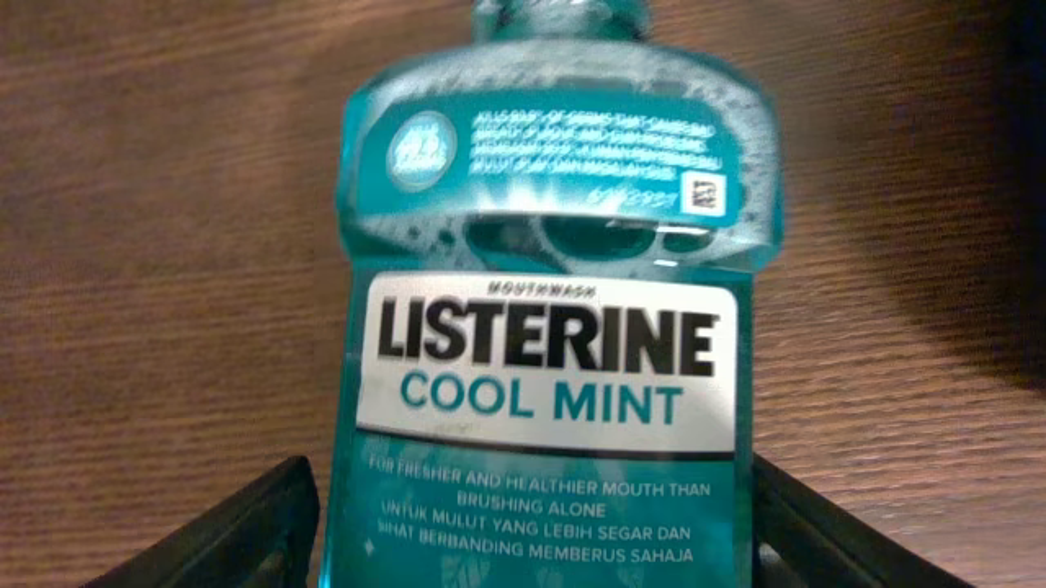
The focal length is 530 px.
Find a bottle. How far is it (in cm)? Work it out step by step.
Location: (561, 180)
Endpoints: (352, 288), (751, 305)
Size in the image = √((751 − 352)² + (305 − 288)²) = 399 px
True size ≈ 6.0 cm
Depth = focal length × true size ÷ size in the image = 530 × 6.0 ÷ 399 = 8.0 cm
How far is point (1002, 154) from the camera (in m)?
0.113
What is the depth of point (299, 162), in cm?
12.7
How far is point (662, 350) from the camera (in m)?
0.072
